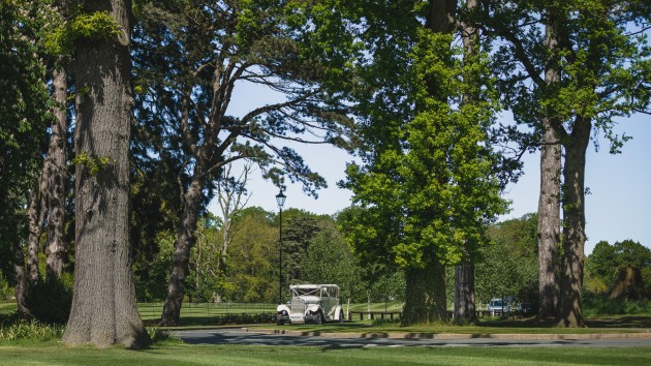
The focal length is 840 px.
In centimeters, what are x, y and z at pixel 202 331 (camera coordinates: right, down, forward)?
(-502, 603, 3412)

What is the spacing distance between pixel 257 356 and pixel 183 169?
2617 centimetres

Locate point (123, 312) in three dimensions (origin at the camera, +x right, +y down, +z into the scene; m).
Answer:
(-4.26, 2.73, 17.70)

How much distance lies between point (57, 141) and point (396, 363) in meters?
19.6

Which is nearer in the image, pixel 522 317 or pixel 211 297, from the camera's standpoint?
pixel 522 317

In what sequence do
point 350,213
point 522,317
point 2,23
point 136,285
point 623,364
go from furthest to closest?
1. point 136,285
2. point 522,317
3. point 350,213
4. point 2,23
5. point 623,364

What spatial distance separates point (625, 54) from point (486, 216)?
7043mm

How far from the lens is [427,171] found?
28172mm

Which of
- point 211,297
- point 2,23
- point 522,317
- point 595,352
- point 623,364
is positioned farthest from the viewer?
point 211,297

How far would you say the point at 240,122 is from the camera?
130 ft

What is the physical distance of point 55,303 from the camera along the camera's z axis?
79.3 feet

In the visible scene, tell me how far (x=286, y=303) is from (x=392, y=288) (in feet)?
98.5

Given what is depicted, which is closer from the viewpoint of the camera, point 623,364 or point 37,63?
point 623,364

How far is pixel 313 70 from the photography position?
36219mm

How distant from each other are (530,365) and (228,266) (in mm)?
48289

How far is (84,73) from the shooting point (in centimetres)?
1816

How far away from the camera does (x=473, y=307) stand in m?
31.6

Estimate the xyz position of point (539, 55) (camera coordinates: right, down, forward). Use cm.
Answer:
(742, -442, 2906)

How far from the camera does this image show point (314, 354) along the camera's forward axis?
15867 millimetres

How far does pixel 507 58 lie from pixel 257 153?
515 inches

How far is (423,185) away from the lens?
28344mm

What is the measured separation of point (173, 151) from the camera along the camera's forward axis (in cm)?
4031

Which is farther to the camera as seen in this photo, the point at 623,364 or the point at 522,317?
the point at 522,317
